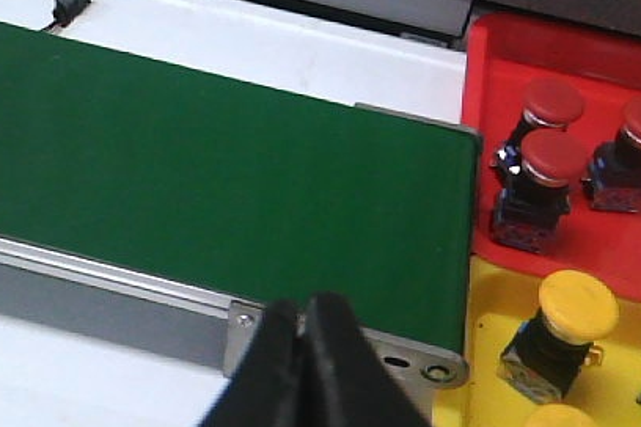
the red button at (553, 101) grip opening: 36 mm.
